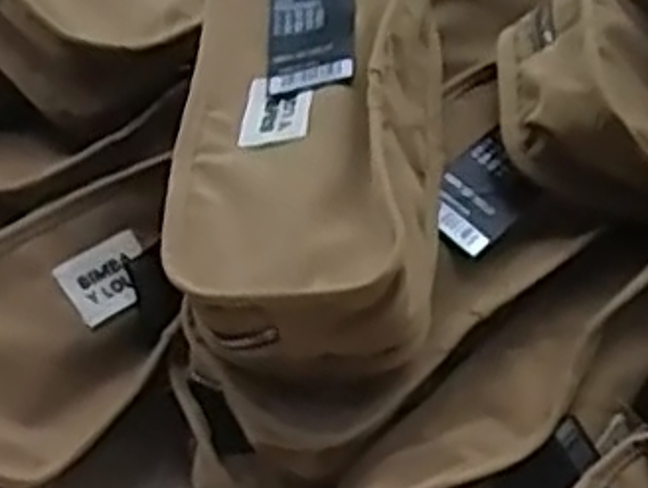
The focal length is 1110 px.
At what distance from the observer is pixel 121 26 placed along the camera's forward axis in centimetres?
48.5

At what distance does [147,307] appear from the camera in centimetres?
45.1

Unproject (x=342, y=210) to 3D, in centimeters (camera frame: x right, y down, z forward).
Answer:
(0.6, -1.2, 38.4)

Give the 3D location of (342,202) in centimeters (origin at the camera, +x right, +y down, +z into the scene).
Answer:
(0.7, -1.4, 38.6)

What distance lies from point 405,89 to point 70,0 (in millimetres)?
155

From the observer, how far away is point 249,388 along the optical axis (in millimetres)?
407

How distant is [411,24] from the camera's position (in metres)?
0.440

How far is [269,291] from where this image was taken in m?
0.365

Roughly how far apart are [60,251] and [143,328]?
4.5 centimetres

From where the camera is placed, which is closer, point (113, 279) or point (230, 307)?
point (230, 307)

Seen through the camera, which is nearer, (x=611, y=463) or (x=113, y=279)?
(x=611, y=463)

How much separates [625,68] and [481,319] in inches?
4.40

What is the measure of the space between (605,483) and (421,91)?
0.171 meters

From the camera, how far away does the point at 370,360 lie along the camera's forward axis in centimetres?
39.5

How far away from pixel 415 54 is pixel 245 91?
0.234 feet

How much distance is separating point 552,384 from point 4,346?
0.207 meters

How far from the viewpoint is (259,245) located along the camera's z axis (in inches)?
14.83

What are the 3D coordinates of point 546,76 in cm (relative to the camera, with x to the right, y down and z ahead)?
(8.4, -6.4, 42.3)

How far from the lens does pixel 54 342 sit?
0.434 m

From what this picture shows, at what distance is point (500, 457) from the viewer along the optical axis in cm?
38.9

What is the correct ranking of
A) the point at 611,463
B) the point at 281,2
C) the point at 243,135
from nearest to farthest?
the point at 611,463 → the point at 243,135 → the point at 281,2

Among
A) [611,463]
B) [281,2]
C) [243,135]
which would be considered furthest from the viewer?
[281,2]
